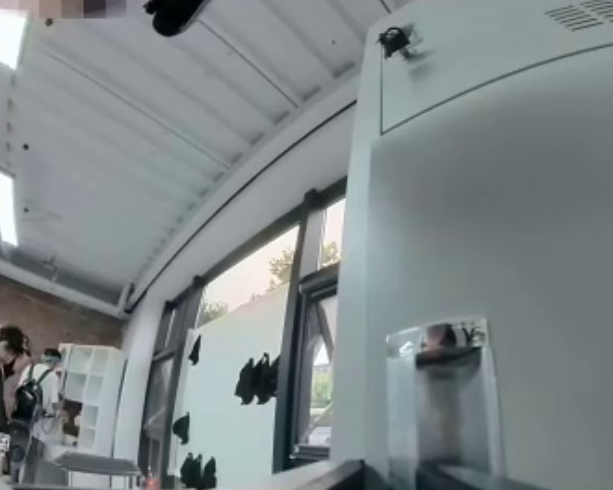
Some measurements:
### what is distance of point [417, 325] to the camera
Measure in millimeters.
114 mm.

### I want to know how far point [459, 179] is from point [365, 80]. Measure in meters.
0.248 m.

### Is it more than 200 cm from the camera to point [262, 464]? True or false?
False.

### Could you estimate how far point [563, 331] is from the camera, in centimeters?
7.3 cm.

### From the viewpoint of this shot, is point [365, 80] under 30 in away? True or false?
True.

